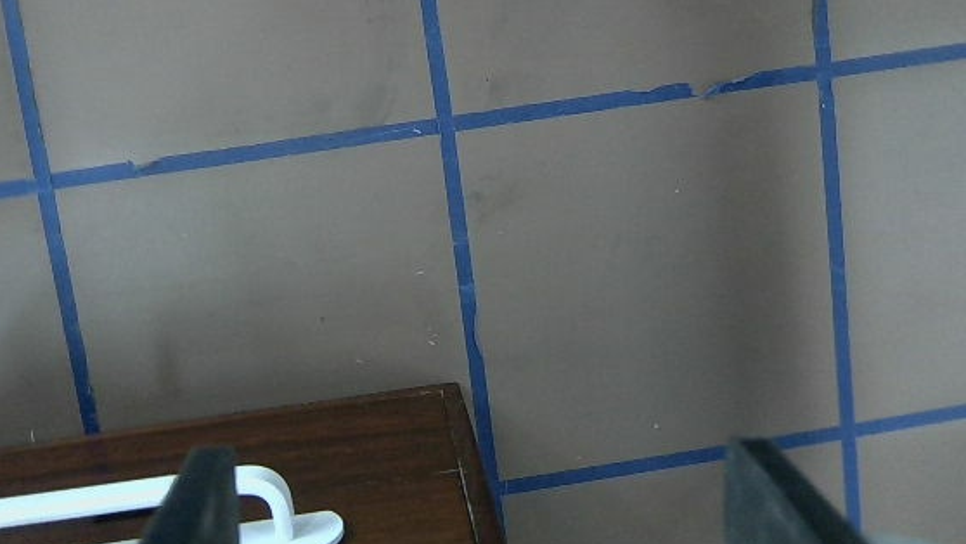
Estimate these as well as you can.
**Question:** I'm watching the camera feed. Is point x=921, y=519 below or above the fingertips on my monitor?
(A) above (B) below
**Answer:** B

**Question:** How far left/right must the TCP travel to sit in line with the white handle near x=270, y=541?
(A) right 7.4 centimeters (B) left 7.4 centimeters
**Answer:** B

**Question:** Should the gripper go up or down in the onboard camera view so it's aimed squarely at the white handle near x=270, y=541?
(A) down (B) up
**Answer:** A

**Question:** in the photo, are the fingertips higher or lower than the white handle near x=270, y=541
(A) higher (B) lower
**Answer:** A

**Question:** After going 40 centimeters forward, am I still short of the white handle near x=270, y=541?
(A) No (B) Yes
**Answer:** A

